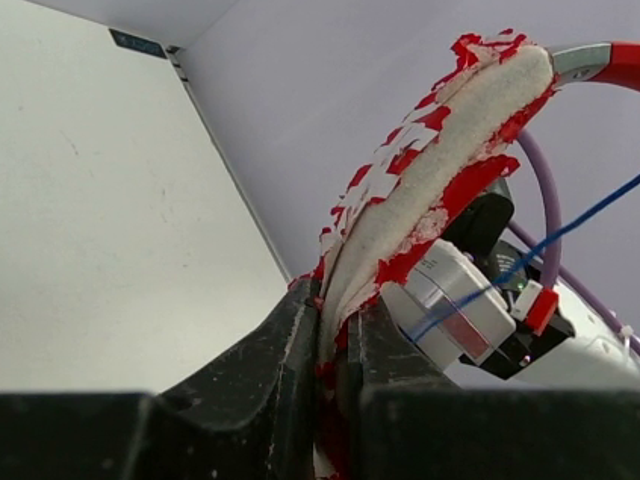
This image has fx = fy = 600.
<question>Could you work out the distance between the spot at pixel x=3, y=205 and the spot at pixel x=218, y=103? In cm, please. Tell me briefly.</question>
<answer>roughly 49.3 centimetres</answer>
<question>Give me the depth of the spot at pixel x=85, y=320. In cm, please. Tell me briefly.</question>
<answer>60.6 centimetres or so.</answer>
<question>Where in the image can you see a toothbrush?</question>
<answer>There isn't a toothbrush in this view.</answer>
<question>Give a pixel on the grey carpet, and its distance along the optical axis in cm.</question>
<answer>The camera can't see the grey carpet from here.</answer>
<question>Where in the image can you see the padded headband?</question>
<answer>x=416, y=185</answer>
